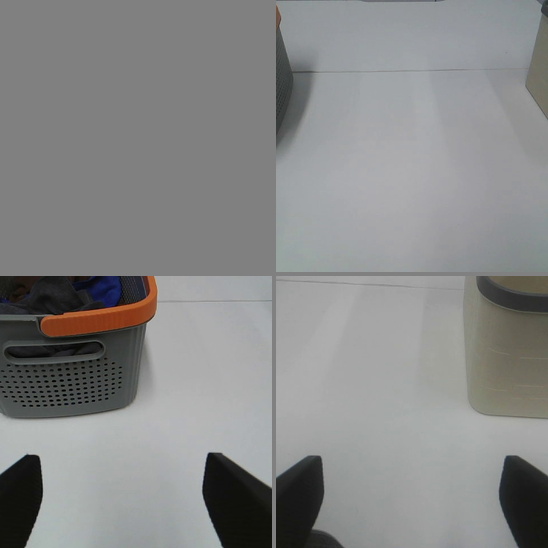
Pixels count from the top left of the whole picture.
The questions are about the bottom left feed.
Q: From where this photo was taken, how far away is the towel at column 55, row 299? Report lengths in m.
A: It's roughly 0.452 m from the lens.
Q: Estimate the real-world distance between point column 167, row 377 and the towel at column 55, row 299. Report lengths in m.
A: Close to 0.240 m.
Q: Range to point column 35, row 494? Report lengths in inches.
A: 4.4 in from the camera.
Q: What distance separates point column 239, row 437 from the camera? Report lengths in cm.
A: It's about 45.4 cm away.
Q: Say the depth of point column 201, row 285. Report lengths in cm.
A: It's roughly 77.8 cm from the lens.
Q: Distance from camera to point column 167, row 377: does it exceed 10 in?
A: Yes
